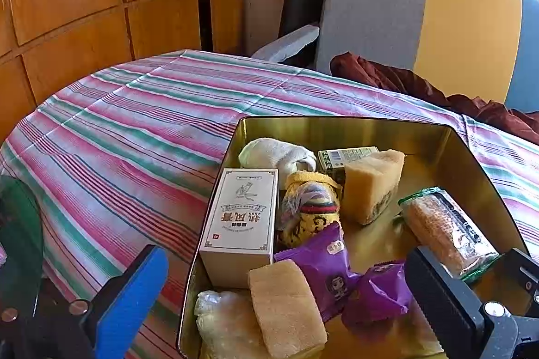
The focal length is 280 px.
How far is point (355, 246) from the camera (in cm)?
25.0
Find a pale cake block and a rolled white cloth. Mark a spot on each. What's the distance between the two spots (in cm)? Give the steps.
Pale cake block: pixel (373, 185), depth ≈ 24.4 cm
Rolled white cloth: pixel (276, 155), depth ≈ 28.9 cm
Difference in the image plane ≈ 9.2 cm
Depth difference = 28.9 - 24.4 = 4.5 cm
Straight-line distance = √(difference in the image plane² + depth difference²) = √(9.2² + 4.5²) = 10.2 cm
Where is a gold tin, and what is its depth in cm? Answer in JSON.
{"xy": [468, 159], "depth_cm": 28.1}
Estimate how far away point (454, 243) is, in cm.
19.6
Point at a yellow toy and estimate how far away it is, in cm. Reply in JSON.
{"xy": [311, 210], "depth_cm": 22.4}
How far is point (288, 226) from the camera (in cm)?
23.0
